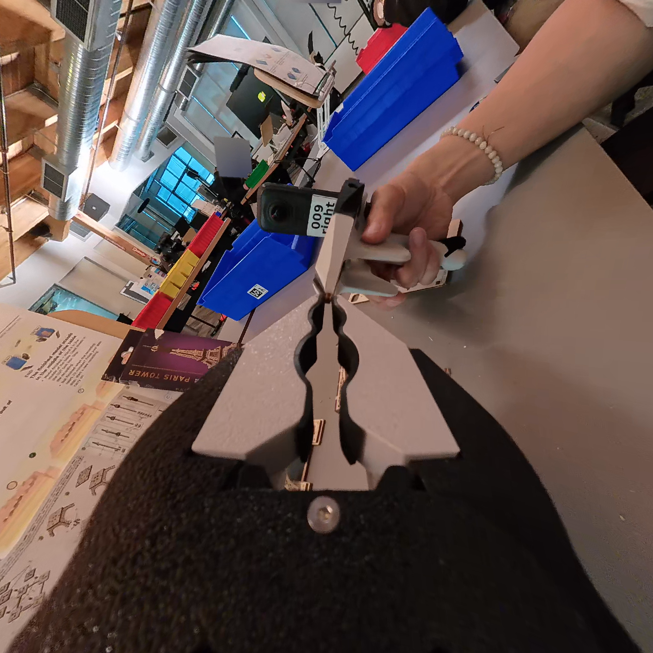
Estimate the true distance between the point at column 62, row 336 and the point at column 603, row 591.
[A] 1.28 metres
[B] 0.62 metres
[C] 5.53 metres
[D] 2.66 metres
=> B
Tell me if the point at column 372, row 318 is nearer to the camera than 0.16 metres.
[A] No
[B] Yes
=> A
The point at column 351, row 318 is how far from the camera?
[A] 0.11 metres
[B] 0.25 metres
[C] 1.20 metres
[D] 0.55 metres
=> A
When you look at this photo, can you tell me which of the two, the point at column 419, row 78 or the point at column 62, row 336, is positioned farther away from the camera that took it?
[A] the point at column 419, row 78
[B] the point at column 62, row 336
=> A
